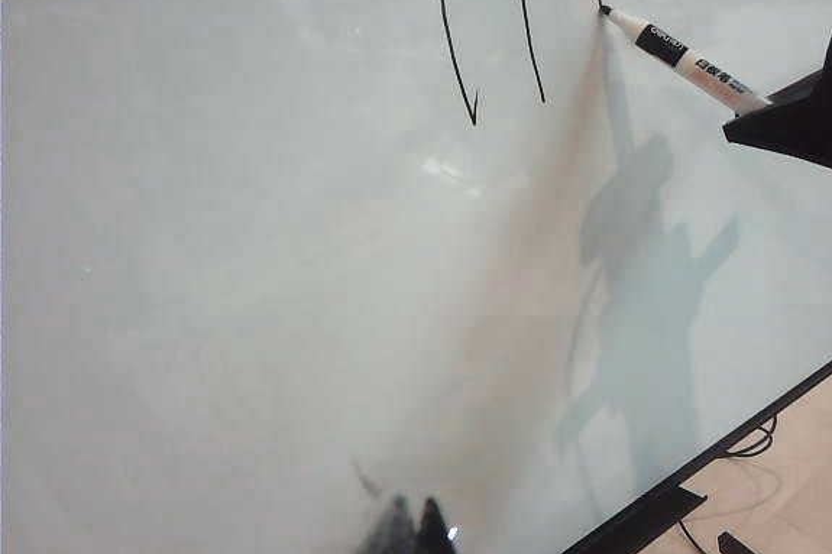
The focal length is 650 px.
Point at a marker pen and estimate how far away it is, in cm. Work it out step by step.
Pixel: (651, 39)
Edges: (602, 6), (758, 109)
Size in pixels = √((758 − 602)² + (109 − 6)²) = 187 px
Physical size ≈ 11.2 cm
Depth = focal length × physical size ÷ size in pixels = 650 × 11.2 ÷ 187 = 38.9 cm
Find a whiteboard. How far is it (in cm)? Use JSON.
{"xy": [304, 297], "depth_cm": 36.4}
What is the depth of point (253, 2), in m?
0.31
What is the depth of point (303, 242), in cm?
35.4
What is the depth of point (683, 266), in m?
0.51
